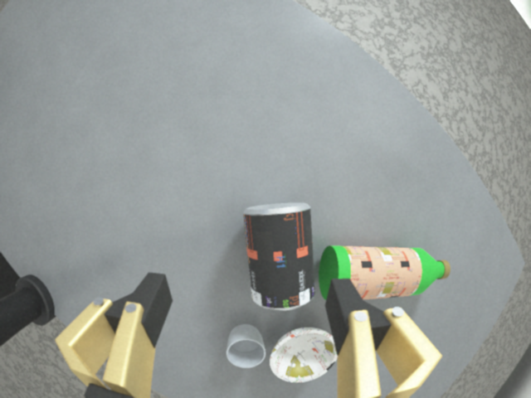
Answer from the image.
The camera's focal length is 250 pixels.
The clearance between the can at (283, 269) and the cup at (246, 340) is 2.1 in.
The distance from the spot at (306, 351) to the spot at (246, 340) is 3.8 in.
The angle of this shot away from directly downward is 6 degrees.
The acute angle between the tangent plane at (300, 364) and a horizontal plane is 50 degrees.
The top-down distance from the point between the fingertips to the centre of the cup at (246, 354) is 6.4 in.
